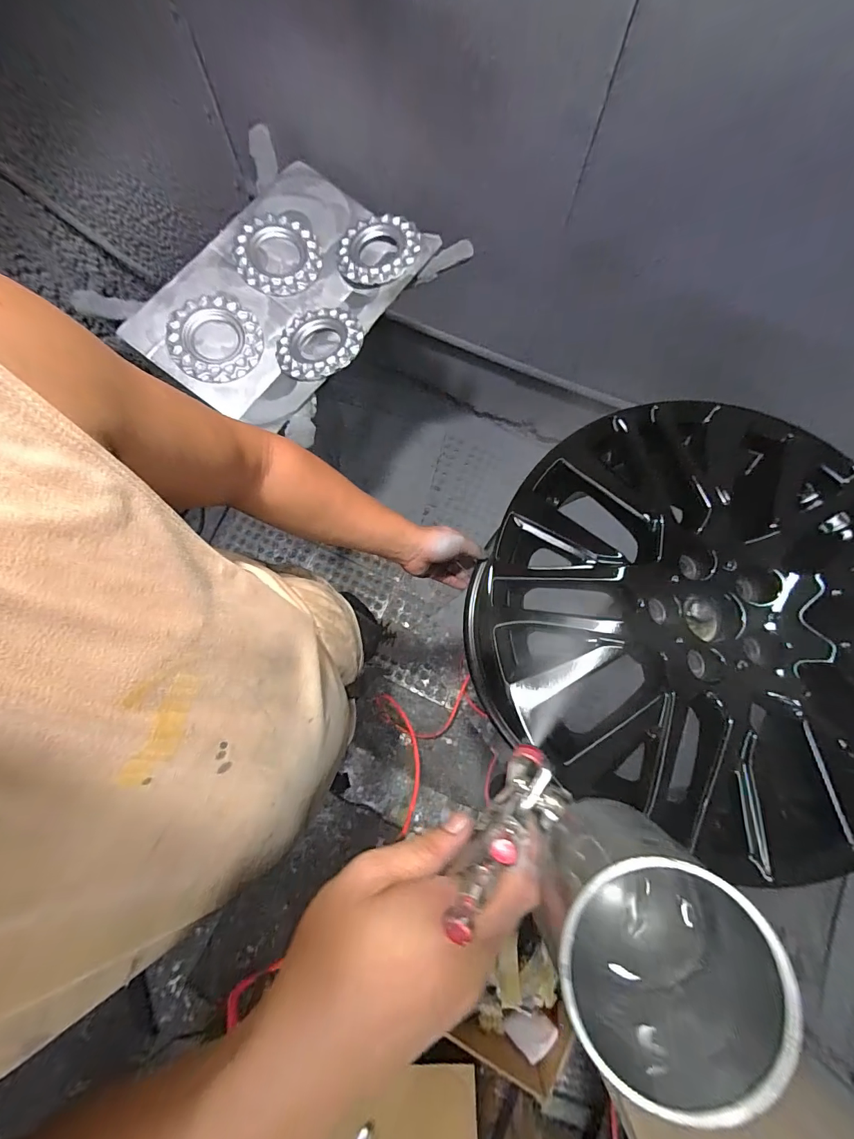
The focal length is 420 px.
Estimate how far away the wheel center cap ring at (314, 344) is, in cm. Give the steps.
Opposite edges: (276, 344), (362, 344)
Real size ≈ 16.1 cm
Size in the image = 362 - 276 = 86 px
Depth = focal length · real size / size in the image = 420 · 16.1 / 86 = 78.6 cm
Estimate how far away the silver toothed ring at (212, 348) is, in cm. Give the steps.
Opposite edges: (165, 340), (263, 340)
Real size ≈ 18.6 cm
Size in the image = 263 - 165 = 98 px
Depth = focal length · real size / size in the image = 420 · 18.6 / 98 = 79.7 cm
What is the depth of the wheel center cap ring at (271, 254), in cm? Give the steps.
Opposite edges: (231, 254), (321, 254)
Real size ≈ 18.0 cm
Size in the image = 321 - 231 = 90 px
Depth = focal length · real size / size in the image = 420 · 18.0 / 90 = 84.0 cm
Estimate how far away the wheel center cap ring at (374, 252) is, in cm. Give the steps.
Opposite edges: (337, 252), (420, 252)
Real size ≈ 16.6 cm
Size in the image = 420 - 337 = 83 px
Depth = focal length · real size / size in the image = 420 · 16.6 / 83 = 84.0 cm
